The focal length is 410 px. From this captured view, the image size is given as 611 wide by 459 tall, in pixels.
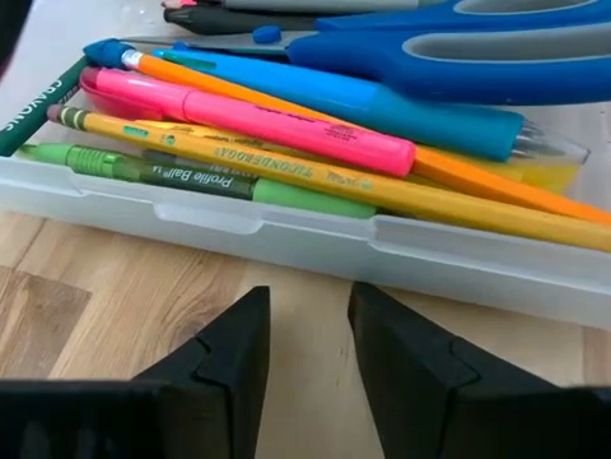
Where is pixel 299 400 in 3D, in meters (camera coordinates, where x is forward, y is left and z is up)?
(0.096, 0.001, -0.040)

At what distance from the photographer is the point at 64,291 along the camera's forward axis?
0.386 ft

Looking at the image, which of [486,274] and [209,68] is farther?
[209,68]

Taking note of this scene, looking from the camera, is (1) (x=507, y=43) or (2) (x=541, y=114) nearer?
(1) (x=507, y=43)

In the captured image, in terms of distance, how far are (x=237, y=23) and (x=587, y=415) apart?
0.138 meters

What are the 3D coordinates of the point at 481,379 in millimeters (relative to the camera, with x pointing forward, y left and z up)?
(61, -25, -22)

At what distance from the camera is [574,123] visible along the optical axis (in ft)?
0.414

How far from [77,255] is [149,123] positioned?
0.047 meters

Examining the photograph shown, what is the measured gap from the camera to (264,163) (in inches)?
4.07

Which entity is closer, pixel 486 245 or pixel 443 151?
pixel 486 245

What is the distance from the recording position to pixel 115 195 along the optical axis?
99 mm

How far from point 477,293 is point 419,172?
3.1 centimetres

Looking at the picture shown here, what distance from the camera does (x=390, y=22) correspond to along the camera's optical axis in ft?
0.373

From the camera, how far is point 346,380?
99 millimetres

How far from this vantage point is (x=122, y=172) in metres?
0.110

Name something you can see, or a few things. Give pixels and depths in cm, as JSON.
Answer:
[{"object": "school supplies", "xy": [287, 134], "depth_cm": 10.5}]

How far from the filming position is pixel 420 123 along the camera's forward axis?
0.101 metres

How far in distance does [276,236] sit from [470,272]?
4.2cm
